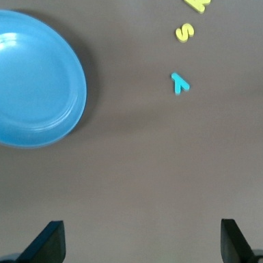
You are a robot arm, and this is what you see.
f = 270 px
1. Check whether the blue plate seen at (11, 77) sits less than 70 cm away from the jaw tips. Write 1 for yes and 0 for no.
1
